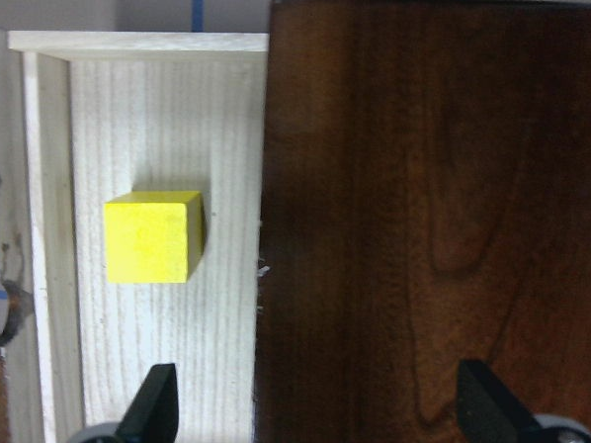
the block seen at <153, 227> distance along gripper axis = 4.7 inches
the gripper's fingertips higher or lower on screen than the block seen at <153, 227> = Lower
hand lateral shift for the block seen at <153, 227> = Left 3.5 inches
